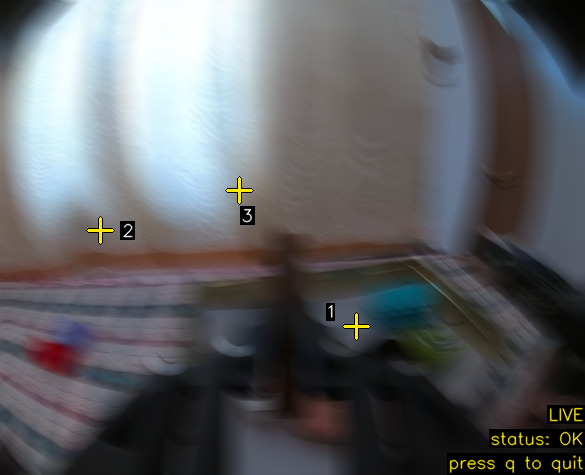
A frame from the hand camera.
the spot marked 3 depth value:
28 centimetres
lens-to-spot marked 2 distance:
26 centimetres
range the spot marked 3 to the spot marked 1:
22 centimetres
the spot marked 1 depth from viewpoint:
22 centimetres
